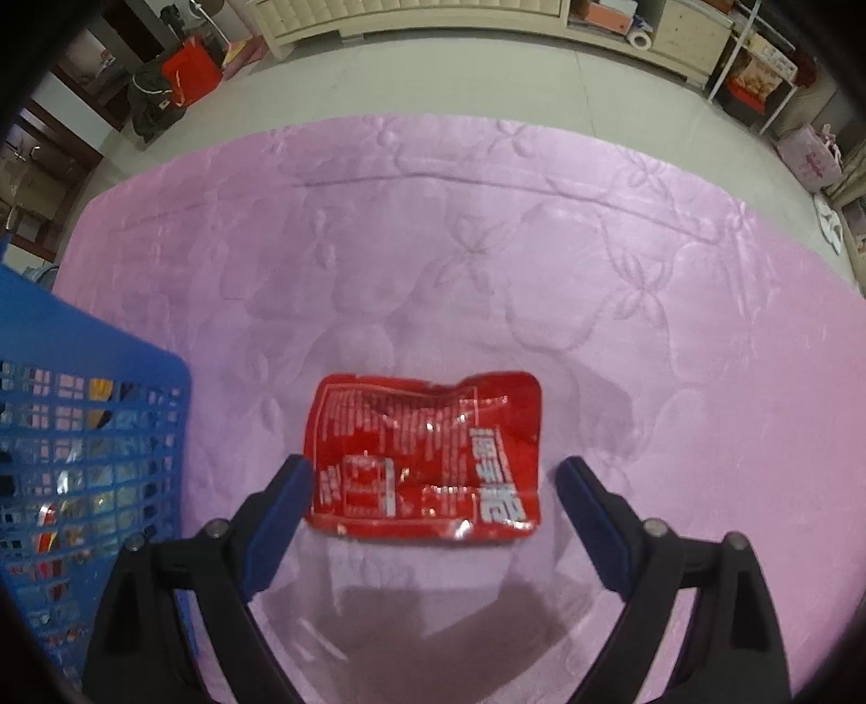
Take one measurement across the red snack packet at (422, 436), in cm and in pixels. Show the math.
Actual size ≈ 5.7 cm
Edges: (422, 380), (422, 541)
Apparent size = 541 - 380 = 161 px
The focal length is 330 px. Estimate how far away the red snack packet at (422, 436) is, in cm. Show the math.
Distance = focal length × actual size / apparent size = 330 × 5.7 / 161 = 11.7 cm
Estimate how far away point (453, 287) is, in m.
0.13
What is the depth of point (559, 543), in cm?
11.3
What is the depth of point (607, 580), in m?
0.07
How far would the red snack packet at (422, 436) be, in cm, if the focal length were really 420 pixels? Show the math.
Distance = focal length × actual size / apparent size = 420 × 5.7 / 161 = 14.9 cm
